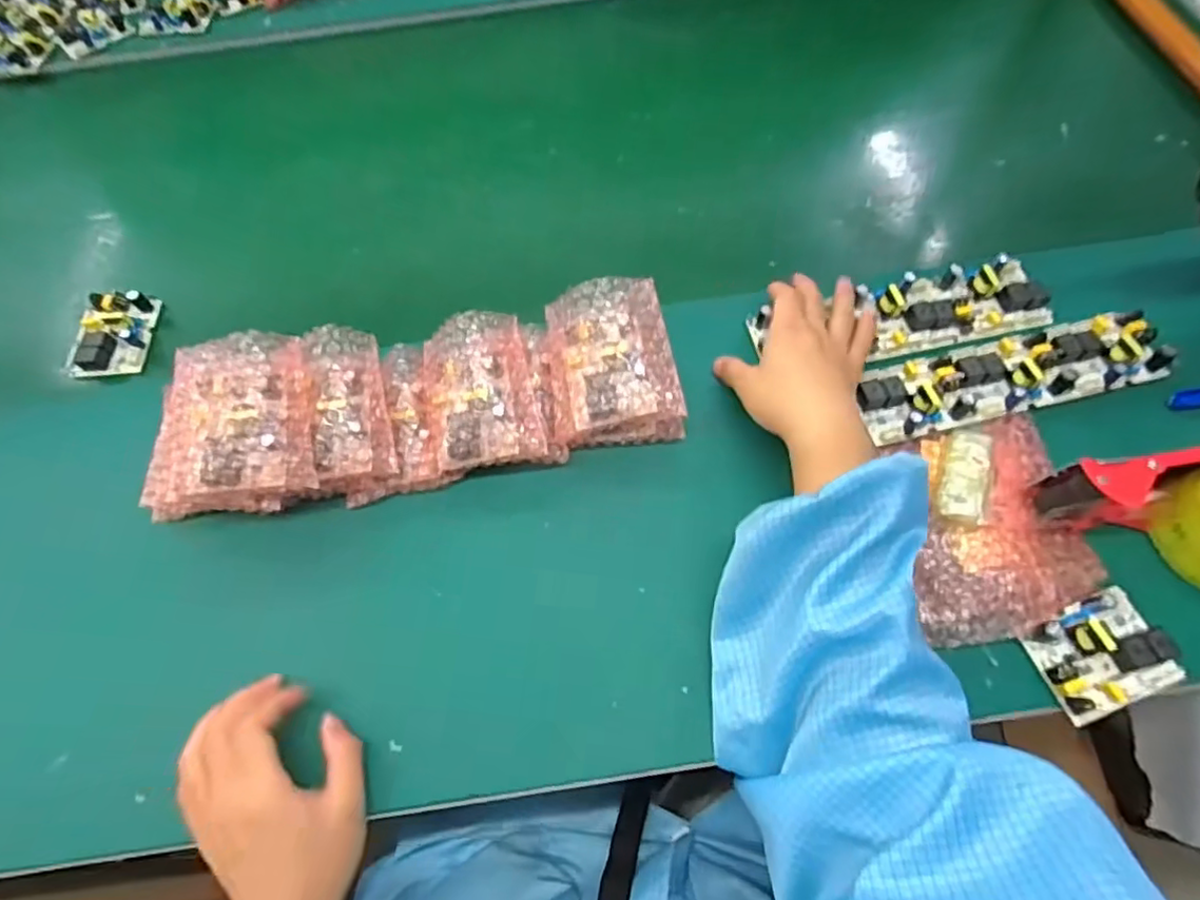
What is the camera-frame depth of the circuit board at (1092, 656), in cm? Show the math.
Edges: (1057, 703), (1165, 632)
Physical size across the view ≈ 8.1 cm
Size in the image = √((1165 − 1057)² + (703 − 632)²) = 129 px
Focal length ≈ 620 px
Distance from the camera = focal length × physical size ÷ size in the image = 620 × 8.1 ÷ 129 = 38.9 cm
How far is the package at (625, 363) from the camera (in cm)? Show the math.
Edges: (615, 277), (615, 445)
Physical size across the view ≈ 12.6 cm
Size in the image = 445 − 277 = 168 px
Distance from the camera = focal length × physical size ÷ size in the image = 620 × 12.6 ÷ 168 = 46.5 cm
